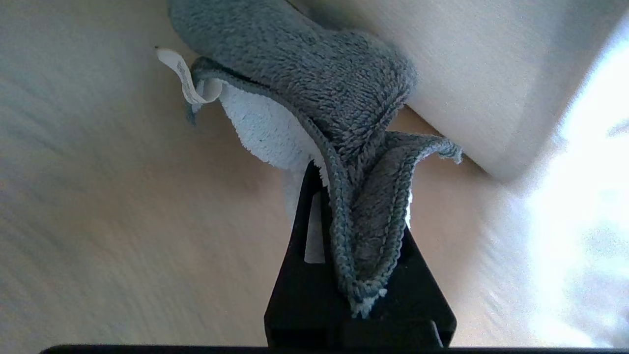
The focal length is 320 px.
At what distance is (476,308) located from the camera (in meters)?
0.434

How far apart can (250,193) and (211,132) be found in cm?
5.6

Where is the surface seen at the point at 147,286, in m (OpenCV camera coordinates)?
(-0.116, 0.072, 0.218)

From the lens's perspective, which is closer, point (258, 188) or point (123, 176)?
point (123, 176)

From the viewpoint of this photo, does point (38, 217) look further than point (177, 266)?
No

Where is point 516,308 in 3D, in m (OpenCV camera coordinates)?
(0.313, 0.196, 0.492)

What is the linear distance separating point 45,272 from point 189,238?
0.083m

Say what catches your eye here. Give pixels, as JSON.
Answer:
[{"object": "cloth", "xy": [315, 98]}]

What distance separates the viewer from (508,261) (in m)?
0.460

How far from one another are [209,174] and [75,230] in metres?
0.088

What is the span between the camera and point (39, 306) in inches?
7.36

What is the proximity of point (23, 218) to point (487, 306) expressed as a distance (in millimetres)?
511

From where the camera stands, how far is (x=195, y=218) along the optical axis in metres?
0.233

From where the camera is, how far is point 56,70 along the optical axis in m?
0.182

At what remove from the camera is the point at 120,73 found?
0.199 metres

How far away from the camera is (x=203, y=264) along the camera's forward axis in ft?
0.780

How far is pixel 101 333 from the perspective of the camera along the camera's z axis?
0.205 m

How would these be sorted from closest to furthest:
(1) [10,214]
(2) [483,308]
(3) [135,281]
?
(1) [10,214] → (3) [135,281] → (2) [483,308]
